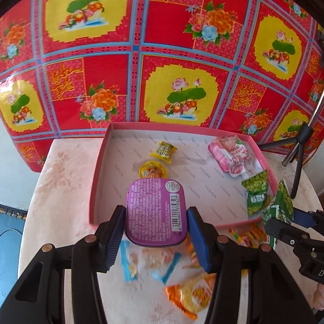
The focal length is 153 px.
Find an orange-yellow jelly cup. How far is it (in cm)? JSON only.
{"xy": [152, 169], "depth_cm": 20.0}
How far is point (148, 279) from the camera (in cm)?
13.4
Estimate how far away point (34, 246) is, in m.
0.128
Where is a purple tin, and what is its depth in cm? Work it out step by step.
Pixel: (155, 211)
Opposite edges: (126, 211), (186, 213)
Size in the image = √((186 - 126)² + (213 - 211)²) = 60 px
Actual size ≈ 4.5 cm
Distance from the camera = focal length × actual size / size in the image = 153 × 4.5 / 60 = 11.5 cm
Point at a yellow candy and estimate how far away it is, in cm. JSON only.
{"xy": [163, 150], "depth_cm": 22.6}
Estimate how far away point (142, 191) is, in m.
0.120
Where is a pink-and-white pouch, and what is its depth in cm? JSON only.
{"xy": [233, 155], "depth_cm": 22.7}
